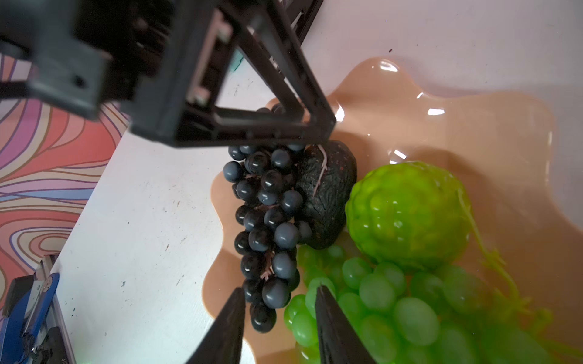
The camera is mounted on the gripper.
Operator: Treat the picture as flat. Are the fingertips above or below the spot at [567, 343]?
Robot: Above
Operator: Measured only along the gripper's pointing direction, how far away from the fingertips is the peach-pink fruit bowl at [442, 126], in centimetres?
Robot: 8.5 cm
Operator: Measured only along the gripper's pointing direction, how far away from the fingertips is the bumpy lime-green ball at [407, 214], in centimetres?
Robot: 3.0 cm
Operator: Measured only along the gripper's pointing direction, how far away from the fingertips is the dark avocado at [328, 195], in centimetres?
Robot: 7.5 cm
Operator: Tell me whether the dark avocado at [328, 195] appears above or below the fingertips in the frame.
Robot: Above
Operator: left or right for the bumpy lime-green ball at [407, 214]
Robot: Right
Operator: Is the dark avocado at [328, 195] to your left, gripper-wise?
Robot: Nope
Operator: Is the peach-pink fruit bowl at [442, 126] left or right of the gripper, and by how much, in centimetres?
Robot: 11.9 cm right
